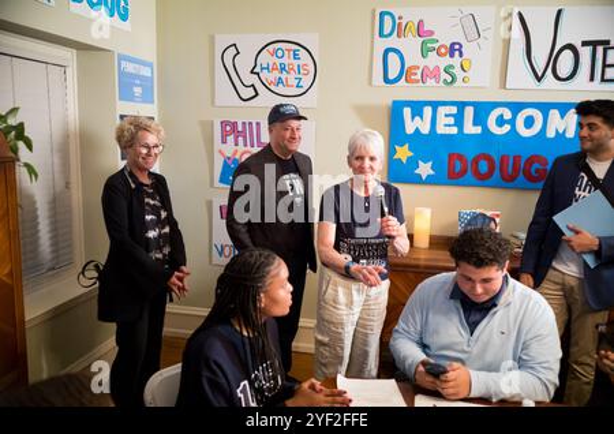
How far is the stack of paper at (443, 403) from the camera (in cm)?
128.1
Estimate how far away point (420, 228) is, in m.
2.736
